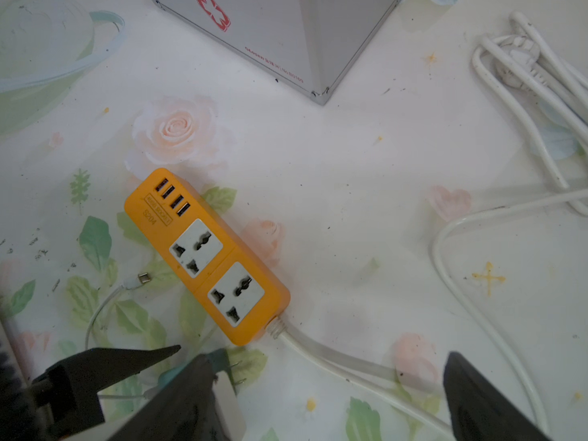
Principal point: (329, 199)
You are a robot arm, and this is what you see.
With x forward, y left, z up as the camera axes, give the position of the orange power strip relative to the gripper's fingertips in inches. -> (4.5, 2.6, -0.4)
